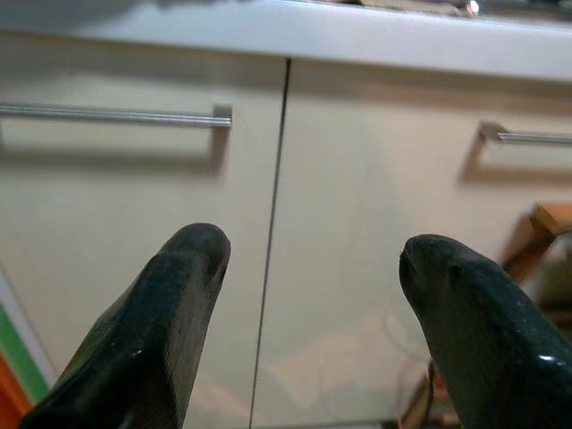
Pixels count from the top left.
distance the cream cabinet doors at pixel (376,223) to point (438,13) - 231mm.
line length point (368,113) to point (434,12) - 100mm.
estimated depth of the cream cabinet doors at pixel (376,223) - 445mm.
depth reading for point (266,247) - 448mm.
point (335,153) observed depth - 384mm.
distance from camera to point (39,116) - 305mm.
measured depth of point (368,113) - 360mm.
